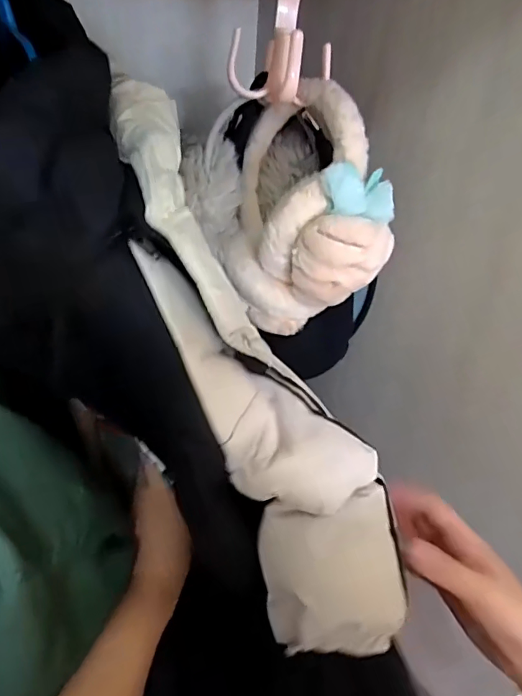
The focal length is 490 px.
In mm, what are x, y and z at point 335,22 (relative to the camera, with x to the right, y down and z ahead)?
(73, -319, 482)

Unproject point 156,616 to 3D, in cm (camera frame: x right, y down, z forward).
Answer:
(-8.2, 21.1, 38.7)

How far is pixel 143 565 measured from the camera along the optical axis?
40.3cm

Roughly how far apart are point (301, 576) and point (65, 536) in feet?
0.454

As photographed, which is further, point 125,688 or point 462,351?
point 462,351

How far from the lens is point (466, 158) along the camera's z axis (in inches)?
16.30

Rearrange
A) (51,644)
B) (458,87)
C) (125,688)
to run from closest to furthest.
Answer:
(51,644) → (125,688) → (458,87)

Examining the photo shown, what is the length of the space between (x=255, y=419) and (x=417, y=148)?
1.083 feet

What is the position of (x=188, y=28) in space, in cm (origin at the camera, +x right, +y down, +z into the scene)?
(-8.0, -35.1, 54.1)

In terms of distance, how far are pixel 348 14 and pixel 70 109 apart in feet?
1.175

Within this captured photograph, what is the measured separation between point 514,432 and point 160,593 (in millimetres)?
340

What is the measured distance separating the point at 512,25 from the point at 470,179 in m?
0.111

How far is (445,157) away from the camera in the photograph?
0.430 meters

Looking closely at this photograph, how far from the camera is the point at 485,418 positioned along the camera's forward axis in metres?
0.473

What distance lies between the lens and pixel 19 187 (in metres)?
0.215

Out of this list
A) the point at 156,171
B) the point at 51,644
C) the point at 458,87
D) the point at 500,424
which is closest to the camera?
the point at 156,171

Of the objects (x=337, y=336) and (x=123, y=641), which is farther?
(x=337, y=336)

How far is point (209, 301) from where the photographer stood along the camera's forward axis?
24.2cm

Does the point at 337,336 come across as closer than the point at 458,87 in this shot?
No

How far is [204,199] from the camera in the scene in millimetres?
406

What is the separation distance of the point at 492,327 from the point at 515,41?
223 mm

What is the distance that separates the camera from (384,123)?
0.473 m

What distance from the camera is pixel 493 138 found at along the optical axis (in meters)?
0.388
